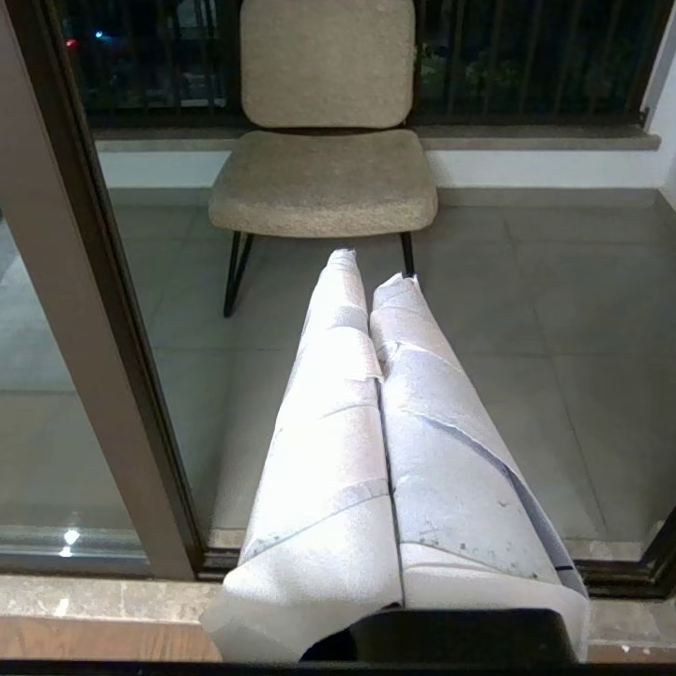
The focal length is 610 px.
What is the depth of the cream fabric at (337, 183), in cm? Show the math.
True size: about 62.6 cm
Edges: (214, 185), (434, 183)
Size in the image = sqrt((434 - 214)^2 + (185 - 183)^2) = 220 px
Depth = focal length * true size / size in the image = 610 * 62.6 / 220 = 173.6 cm
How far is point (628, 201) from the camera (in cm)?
226.6
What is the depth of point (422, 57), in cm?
216.5
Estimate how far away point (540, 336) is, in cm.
182.1
